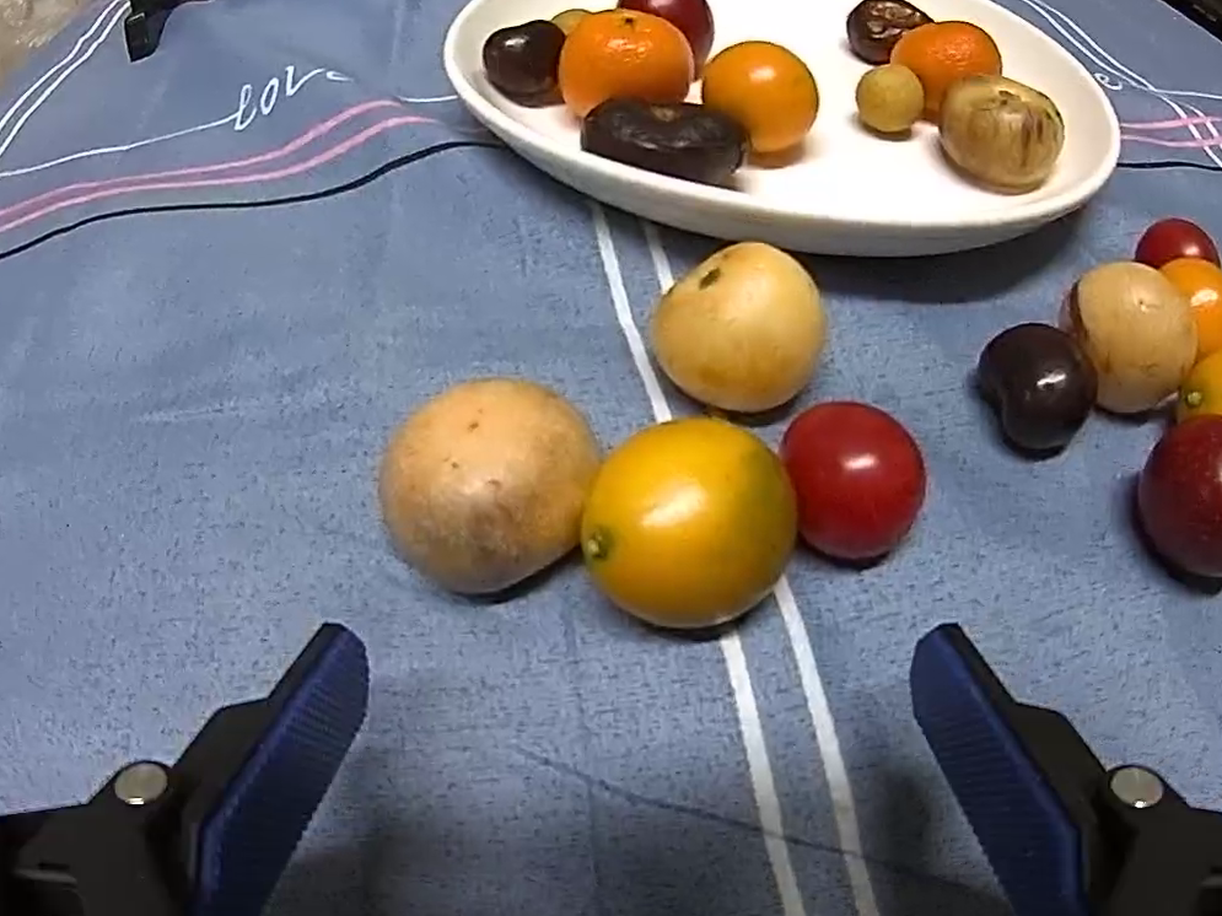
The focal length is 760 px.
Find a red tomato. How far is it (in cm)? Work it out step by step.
Location: (851, 456)
Edges: (839, 402), (876, 558)
Apparent span = sqrt((876 - 839)^2 + (558 - 402)^2) = 160 px
True span ≈ 3.2 cm
Depth = focal length * true span / apparent span = 760 * 3.2 / 160 = 15.2 cm
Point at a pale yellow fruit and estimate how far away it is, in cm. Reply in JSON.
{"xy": [483, 483], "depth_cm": 13.3}
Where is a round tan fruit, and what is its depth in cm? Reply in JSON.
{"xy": [1130, 317], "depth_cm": 15.7}
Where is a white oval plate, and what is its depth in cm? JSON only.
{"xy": [857, 189], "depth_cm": 23.1}
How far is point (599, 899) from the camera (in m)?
0.11
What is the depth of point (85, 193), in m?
0.24
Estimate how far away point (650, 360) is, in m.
0.19
